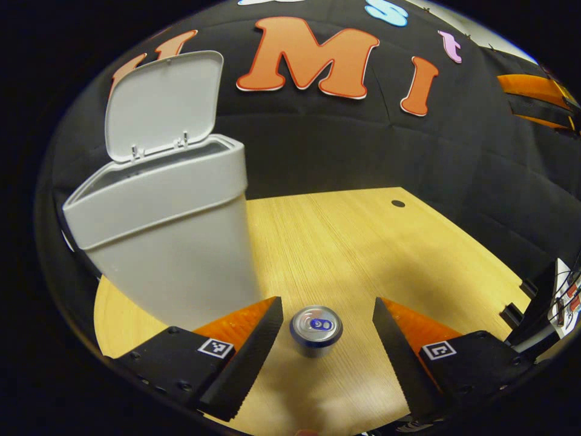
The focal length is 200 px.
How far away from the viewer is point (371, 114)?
0.499 metres

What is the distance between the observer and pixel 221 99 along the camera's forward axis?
1.264 feet

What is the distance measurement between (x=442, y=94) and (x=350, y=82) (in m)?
0.442

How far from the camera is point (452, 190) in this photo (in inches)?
27.98

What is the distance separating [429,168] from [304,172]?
2.030 feet

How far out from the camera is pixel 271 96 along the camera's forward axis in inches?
16.24

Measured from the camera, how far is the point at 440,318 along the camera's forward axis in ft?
0.794

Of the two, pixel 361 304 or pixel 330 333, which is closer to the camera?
pixel 330 333

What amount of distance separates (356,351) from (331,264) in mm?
223

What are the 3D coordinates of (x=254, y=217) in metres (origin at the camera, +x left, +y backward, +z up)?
(0.110, -0.583, 0.004)

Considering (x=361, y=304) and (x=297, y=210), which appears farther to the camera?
(x=297, y=210)

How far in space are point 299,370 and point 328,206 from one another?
1.746 ft

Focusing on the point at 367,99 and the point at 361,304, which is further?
the point at 367,99

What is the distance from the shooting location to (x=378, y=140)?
578 mm

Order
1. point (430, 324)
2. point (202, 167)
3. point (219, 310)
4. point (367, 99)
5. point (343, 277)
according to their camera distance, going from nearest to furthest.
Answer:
point (430, 324) < point (202, 167) < point (219, 310) < point (343, 277) < point (367, 99)

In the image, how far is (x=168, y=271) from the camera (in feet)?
0.586

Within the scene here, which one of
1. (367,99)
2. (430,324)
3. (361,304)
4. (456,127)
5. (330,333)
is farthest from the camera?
(456,127)

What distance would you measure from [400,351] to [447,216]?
107.4 cm

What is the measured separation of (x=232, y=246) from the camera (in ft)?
0.697

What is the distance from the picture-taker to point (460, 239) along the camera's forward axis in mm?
439

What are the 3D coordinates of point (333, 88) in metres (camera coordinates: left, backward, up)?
(-0.094, -0.415, 0.409)

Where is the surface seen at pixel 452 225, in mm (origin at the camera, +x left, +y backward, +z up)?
(-561, -507, -25)

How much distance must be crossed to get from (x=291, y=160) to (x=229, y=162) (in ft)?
1.460
